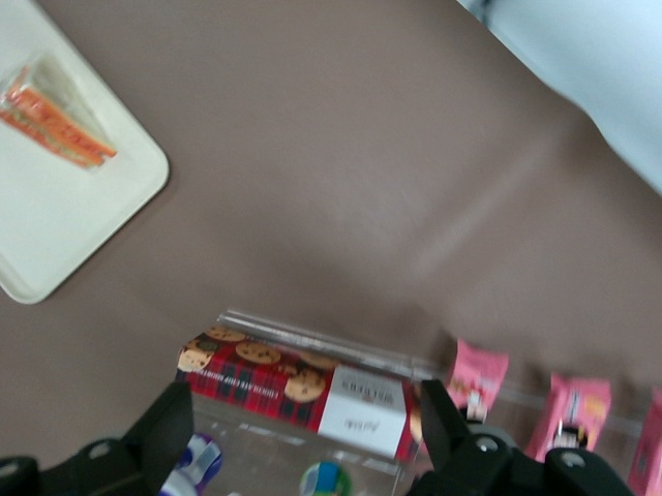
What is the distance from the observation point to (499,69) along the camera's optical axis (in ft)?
1.49

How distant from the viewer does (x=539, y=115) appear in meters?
0.45

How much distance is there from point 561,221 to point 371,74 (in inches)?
10.90

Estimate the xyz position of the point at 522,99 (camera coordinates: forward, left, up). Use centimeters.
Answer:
(45.3, -21.5, 17.1)

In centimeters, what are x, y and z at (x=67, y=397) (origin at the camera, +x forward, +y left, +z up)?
(50.2, 34.1, -19.0)

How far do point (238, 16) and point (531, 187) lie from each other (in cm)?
40.2

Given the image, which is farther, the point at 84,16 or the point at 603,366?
the point at 84,16

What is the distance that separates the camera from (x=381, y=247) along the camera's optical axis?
469mm

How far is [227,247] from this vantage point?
48.3 centimetres

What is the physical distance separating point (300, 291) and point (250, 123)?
0.693ft

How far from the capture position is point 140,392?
0.49 m

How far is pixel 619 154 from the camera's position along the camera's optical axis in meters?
0.44

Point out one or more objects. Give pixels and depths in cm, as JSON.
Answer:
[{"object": "red cookie box", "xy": [296, 388], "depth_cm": 36.3}]

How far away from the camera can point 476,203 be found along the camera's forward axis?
0.46 m

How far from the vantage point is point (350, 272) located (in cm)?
47.2

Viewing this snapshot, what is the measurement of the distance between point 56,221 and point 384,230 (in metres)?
0.41

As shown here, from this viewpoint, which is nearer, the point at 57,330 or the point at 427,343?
the point at 427,343

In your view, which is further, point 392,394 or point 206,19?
point 206,19
